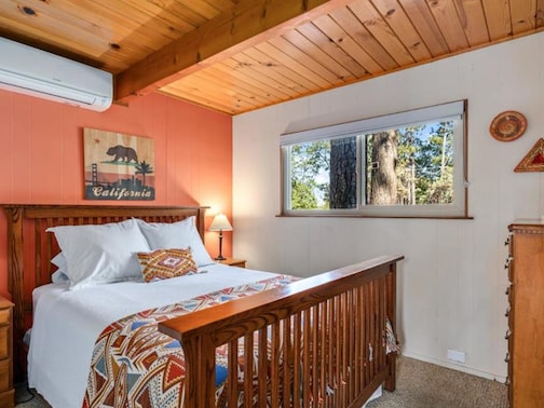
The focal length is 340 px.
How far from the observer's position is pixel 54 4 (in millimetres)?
1892

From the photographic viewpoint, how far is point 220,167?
3765mm

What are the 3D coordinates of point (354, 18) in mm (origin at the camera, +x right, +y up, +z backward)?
(486, 1082, -1986)

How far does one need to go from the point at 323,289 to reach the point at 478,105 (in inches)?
70.9

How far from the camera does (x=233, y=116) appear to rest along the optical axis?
3891mm

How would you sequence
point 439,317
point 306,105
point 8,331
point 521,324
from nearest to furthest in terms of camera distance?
point 521,324 → point 8,331 → point 439,317 → point 306,105

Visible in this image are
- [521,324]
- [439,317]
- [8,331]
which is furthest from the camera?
[439,317]

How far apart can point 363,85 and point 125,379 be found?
264 cm

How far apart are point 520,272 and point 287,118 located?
2.48 meters

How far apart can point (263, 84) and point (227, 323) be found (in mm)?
2471

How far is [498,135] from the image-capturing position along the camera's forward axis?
85.7 inches

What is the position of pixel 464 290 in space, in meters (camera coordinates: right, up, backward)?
(1.35, -0.61, -2.29)

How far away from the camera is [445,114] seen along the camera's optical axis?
2394 millimetres

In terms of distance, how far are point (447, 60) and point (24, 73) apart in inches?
112

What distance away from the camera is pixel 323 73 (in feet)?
9.07

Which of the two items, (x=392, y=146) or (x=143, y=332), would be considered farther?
(x=392, y=146)

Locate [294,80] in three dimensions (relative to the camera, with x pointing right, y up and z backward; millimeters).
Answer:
(193, 1057, -2910)

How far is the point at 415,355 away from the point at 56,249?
280 centimetres

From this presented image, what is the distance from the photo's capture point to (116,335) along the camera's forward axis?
1446 mm

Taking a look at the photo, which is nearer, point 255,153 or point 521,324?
point 521,324

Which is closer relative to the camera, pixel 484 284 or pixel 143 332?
pixel 143 332

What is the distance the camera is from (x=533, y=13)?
74.6 inches

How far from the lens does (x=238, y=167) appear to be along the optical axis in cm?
383
